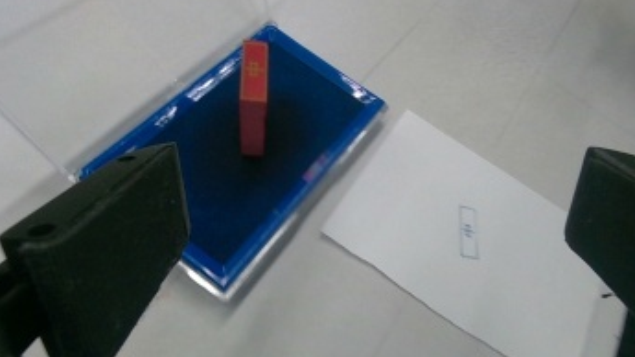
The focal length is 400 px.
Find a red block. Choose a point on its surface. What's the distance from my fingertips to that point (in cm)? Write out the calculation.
Where the fingertips would meet: at (367, 179), depth ~ 10.8 cm
Red block: at (253, 94), depth ~ 15.7 cm
Forward = object depth - fingertip depth = 15.7 - 10.8 = 4.9 cm
Right of the fingertips ~ -4.3 cm
Down from the fingertips ~ -3.6 cm
Total distance = sqrt(forward**2 + right**2 + down**2) = sqrt(4.9**2 + (-4.3)**2 + (-3.6)**2) = 7.4 cm
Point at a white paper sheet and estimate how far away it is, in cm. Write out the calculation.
Pixel: (437, 219)
Edge pixels: (363, 172), (590, 320)
Size in pixels = sqrt((590 - 363)**2 + (320 - 172)**2) = 271 px
Physical size ~ 14.6 cm
Depth = focal length * physical size / size in pixels = 400 * 14.6 / 271 = 21.5 cm
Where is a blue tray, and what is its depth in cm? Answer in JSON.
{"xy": [247, 192], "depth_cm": 18.5}
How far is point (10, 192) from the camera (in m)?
0.176
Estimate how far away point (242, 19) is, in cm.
25.0
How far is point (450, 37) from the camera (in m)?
0.288
